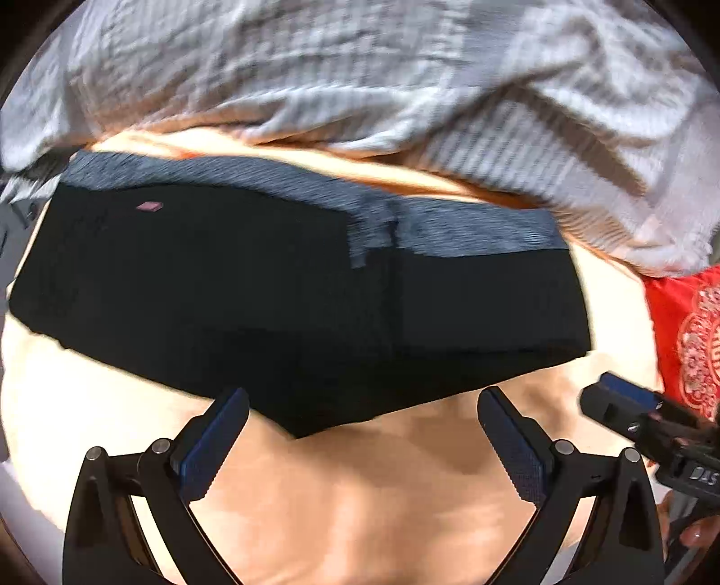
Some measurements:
Prompt: Who's closer to the camera, the point at <170, 474> or the point at <397, 453>? Tell me briefly.
Response: The point at <170, 474>, it seems.

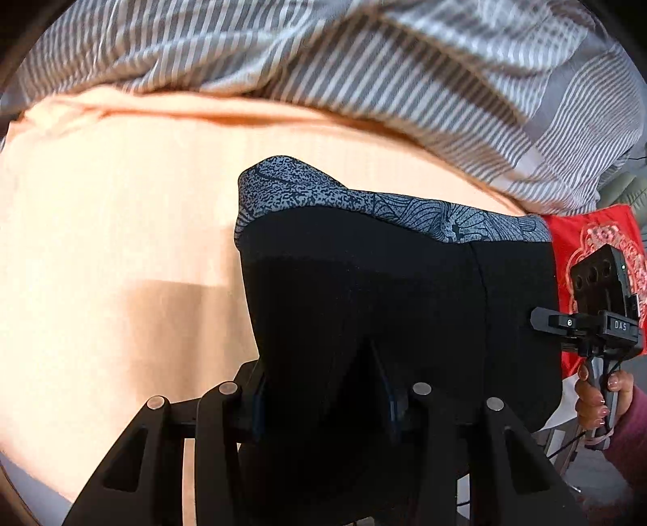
Prompt: Who's closer to the camera, the point at <496, 194> or the point at <176, 130>? Tell me briefly.
Response: The point at <176, 130>, it seems.

